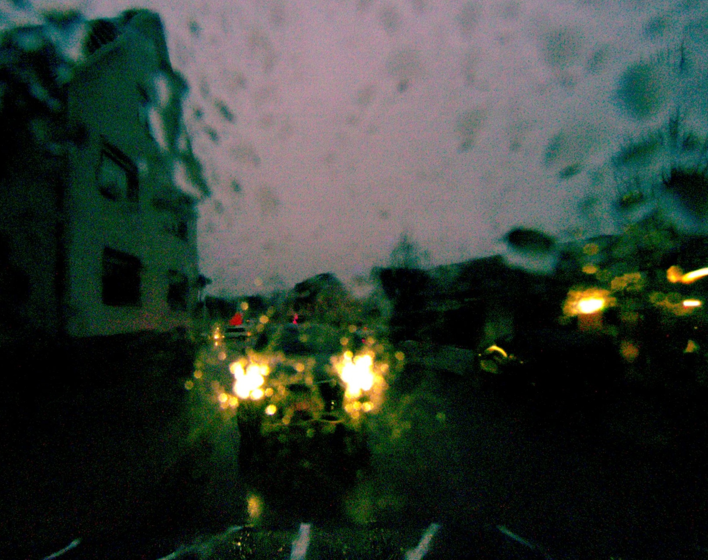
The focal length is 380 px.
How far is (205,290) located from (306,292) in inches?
2325

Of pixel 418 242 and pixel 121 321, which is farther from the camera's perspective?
pixel 418 242

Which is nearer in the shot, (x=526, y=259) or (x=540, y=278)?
(x=540, y=278)

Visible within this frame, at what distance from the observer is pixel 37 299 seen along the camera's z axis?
7546 millimetres

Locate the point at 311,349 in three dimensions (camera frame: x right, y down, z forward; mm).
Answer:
(-936, 1460, 7864)

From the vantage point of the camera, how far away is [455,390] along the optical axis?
1044 centimetres

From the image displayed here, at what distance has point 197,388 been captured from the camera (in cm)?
994

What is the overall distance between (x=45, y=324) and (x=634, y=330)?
18.4 metres

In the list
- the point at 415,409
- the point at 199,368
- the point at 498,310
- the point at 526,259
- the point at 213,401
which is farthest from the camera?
the point at 526,259

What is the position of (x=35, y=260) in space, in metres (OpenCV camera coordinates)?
(-6.93, -0.46, 7.63)

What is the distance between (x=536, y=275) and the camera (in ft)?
141

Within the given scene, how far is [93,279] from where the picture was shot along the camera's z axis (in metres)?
8.50

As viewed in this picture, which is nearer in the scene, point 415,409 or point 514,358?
point 415,409

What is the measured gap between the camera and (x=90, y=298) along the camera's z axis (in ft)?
27.3

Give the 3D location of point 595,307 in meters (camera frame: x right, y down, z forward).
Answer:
(8.53, 1.09, 15.01)

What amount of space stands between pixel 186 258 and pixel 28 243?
6976 millimetres

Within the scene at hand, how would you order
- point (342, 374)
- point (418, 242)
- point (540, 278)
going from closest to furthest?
point (342, 374)
point (418, 242)
point (540, 278)

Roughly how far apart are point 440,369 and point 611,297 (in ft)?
21.7

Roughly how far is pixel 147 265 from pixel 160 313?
173 cm

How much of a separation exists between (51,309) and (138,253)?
3.52m

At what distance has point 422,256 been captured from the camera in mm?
21198

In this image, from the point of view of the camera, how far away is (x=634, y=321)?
1540 centimetres

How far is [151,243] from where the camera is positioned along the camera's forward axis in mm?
11675
